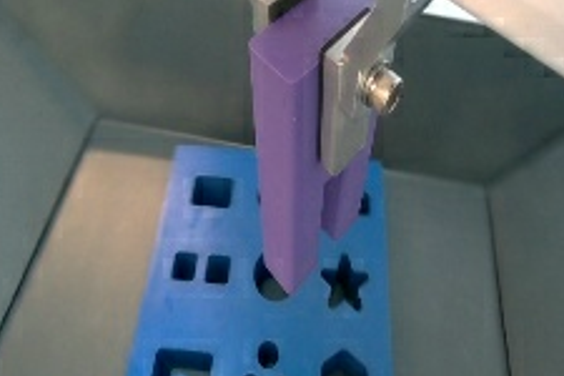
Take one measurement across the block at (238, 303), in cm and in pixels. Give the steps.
Physical size: about 22.4 cm
Endpoints: (146, 293), (387, 320)
Apparent size = sqrt((387 - 146)^2 + (320 - 293)^2) = 243 px
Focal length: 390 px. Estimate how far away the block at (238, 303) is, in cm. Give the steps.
Distance = focal length * physical size / apparent size = 390 * 22.4 / 243 = 36.0 cm
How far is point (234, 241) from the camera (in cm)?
38.8
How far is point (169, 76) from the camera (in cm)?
46.9
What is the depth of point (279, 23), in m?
0.130
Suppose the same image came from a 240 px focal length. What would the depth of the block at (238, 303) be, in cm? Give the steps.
Distance = focal length * physical size / apparent size = 240 * 22.4 / 243 = 22.1 cm
